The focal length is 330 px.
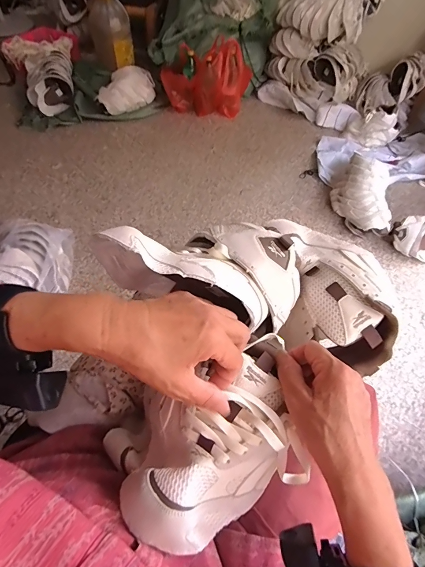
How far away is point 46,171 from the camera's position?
4.212ft

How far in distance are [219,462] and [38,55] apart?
6.396 ft

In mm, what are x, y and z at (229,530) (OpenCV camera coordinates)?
(17, 250, 329)

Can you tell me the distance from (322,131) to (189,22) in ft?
2.618

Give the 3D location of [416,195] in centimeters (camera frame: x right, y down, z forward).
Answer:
(84.6, -36.6, 134.7)

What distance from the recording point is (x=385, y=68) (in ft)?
5.810

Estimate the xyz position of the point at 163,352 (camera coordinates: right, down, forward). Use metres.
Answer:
(-0.036, 0.051, 0.239)

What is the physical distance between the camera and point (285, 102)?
1.644 m

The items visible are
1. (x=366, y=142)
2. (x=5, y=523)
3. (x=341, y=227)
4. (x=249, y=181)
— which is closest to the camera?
(x=5, y=523)

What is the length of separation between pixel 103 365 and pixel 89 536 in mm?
229

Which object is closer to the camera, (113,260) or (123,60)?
(113,260)

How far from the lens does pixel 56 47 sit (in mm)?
1583

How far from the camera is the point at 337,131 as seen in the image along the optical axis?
1.569 metres

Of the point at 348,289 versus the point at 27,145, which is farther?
the point at 27,145

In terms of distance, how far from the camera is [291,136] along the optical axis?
1541mm

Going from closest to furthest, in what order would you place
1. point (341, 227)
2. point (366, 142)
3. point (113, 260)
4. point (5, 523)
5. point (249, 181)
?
point (5, 523) → point (113, 260) → point (341, 227) → point (249, 181) → point (366, 142)

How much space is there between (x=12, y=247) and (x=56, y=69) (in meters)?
1.085

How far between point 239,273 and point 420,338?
88.6cm

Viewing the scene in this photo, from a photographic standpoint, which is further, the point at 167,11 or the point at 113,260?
the point at 167,11

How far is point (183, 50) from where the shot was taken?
1.442 metres

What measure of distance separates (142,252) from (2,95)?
5.631ft

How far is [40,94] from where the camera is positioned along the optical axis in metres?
1.425

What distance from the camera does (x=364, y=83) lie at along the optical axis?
1678mm
